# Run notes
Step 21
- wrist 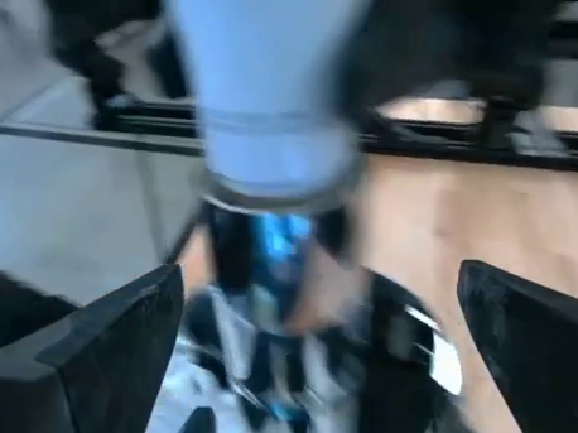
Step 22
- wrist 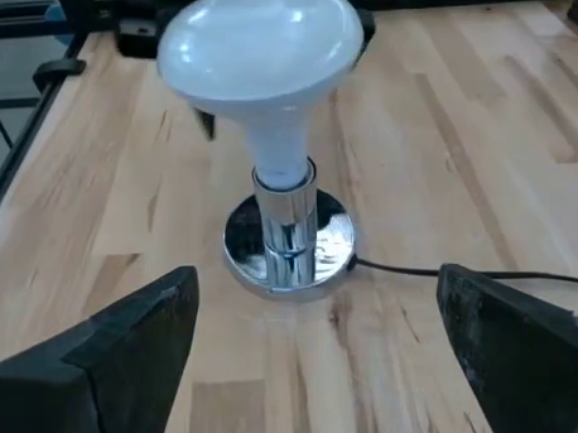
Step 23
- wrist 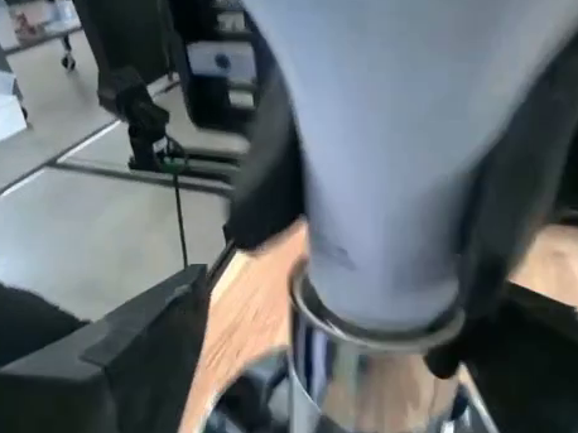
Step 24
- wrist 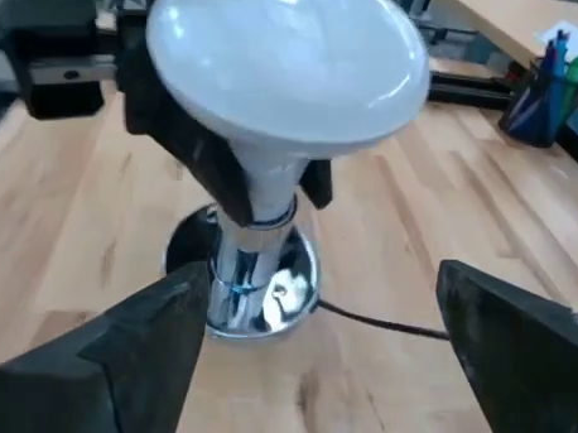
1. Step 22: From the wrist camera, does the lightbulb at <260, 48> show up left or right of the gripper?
Left.
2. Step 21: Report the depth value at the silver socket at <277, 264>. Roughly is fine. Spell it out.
Nine centimetres.
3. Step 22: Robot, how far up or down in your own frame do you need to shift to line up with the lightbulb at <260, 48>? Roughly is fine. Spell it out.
Six centimetres up.
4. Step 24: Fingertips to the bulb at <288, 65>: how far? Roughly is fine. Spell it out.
Eight centimetres.
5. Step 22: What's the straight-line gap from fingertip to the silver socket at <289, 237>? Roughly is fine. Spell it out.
Fifteen centimetres.
